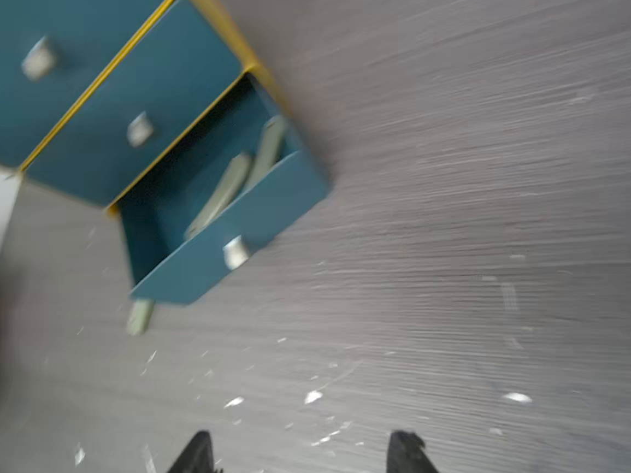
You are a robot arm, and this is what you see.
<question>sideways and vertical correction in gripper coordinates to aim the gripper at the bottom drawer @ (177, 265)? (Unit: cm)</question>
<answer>11.4 centimeters to the left, 6.8 centimeters down.</answer>
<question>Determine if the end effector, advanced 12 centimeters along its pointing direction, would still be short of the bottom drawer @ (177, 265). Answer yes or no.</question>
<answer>Yes.</answer>
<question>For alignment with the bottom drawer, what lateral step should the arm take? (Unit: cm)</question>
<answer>11.4 centimeters to the left.</answer>
